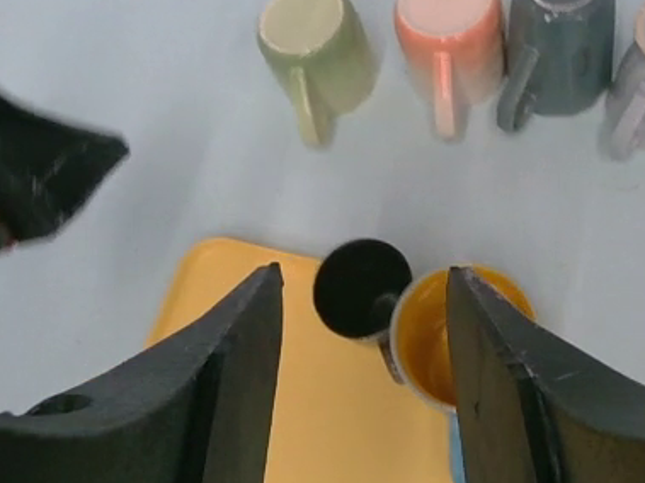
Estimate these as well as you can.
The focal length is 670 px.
the point at [286, 204] depth from viewpoint: 0.567 meters
the point at [467, 210] depth from viewpoint: 0.518 meters
the point at [540, 414] depth from viewpoint: 0.073 meters
the point at [113, 342] depth from viewpoint: 0.570 meters
the point at [632, 125] depth from viewpoint: 0.452 meters
the point at [455, 187] depth from viewpoint: 0.527 meters
viewer distance to the point at [118, 284]: 0.589 meters
